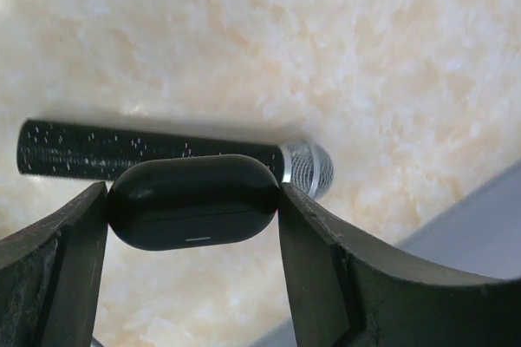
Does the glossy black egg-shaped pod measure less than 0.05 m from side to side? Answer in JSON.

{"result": true}

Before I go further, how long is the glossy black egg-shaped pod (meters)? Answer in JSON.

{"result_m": 0.061}

